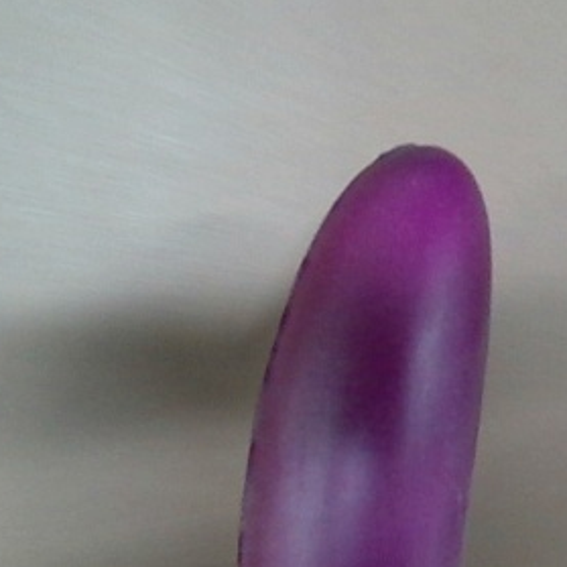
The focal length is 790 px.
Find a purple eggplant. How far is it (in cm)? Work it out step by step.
Location: (372, 391)
Edges: (246, 478), (464, 505)
Span in the image = √((464 − 246)² + (505 − 478)²) = 220 px
Physical span ≈ 3.3 cm
Distance = focal length × physical span ÷ span in the image = 790 × 3.3 ÷ 220 = 11.8 cm
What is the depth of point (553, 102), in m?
0.194
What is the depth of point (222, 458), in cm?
18.3
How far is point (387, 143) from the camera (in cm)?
18.5
